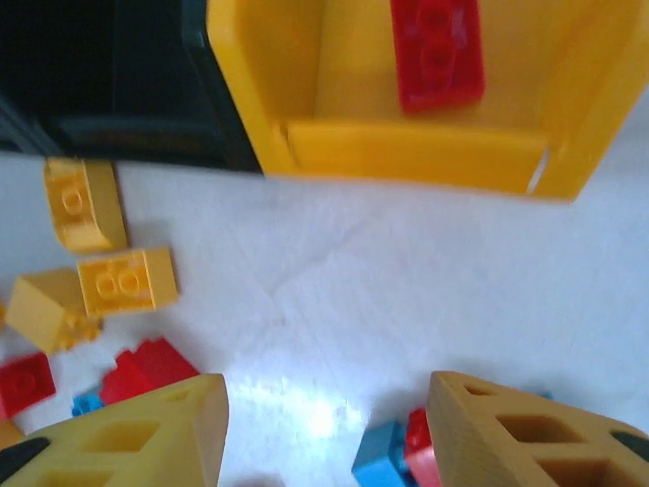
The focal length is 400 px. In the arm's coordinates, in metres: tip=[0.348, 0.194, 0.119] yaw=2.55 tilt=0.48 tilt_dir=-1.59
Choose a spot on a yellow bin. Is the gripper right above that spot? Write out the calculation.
Yellow bin: pixel (309, 66)
Where the gripper would land: (384, 304)
Error right in the image ≈ -0.030 m
Error up in the image ≈ 0.109 m
Image right, in the arm's axes = (cos(yaw), sin(yaw)) = (cos(2.55), sin(2.55)) = (-0.830, 0.558)
Image up, in the arm's axes = (-sin(yaw), cos(yaw)) = (-0.558, -0.830)
Move = error right × image right + error up × image up = -0.030 × (-0.830, 0.558) + 0.109 × (-0.558, -0.830) = (-0.036, -0.107) m
New position = tip + move = (0.348, 0.194) + (-0.036, -0.107) = (0.312, 0.087) m
Distance to move = √((-0.036)² + (-0.107)²) = 0.113 m
Lined up (within 0.02 m)? 0.113 ≥ 0.02, so no
